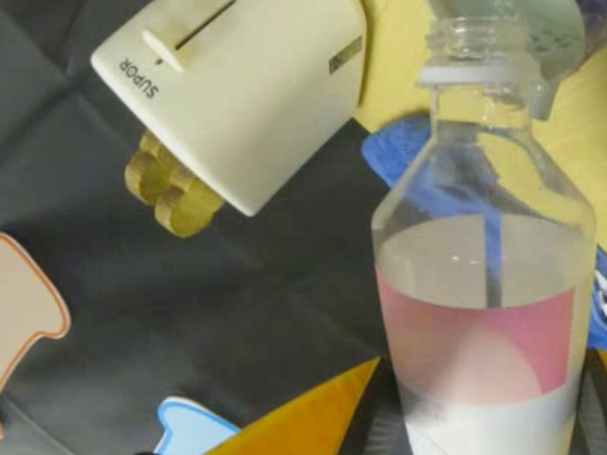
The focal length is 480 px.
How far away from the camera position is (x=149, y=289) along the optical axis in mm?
474

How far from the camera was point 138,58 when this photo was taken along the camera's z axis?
0.274 meters

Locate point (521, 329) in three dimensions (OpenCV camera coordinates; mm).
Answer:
(49, 29, 101)

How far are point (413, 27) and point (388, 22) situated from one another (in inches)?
0.91

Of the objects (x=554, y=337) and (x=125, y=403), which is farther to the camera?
(x=125, y=403)

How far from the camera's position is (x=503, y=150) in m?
0.100

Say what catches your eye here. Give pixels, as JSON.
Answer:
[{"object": "clear plastic water bottle", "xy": [486, 270]}]

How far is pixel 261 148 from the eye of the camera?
34.3 centimetres

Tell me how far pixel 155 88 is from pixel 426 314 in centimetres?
23.5

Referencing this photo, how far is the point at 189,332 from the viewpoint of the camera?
46.5cm

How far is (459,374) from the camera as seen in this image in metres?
0.111

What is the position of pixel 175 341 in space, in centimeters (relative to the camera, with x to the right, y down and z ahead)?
(-13.9, 13.2, 46.5)

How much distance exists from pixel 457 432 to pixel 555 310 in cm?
5.2

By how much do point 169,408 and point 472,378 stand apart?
429mm

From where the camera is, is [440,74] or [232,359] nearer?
[440,74]

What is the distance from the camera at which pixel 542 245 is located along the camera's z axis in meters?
0.097

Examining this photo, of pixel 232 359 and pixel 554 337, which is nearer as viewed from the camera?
pixel 554 337

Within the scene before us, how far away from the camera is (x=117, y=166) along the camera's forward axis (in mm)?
466
